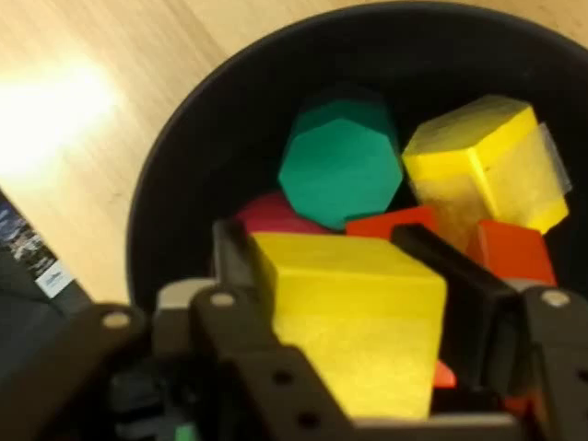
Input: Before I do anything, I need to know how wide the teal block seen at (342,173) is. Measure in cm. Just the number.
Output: 4.2
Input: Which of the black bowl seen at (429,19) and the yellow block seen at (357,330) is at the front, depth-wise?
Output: yellow block
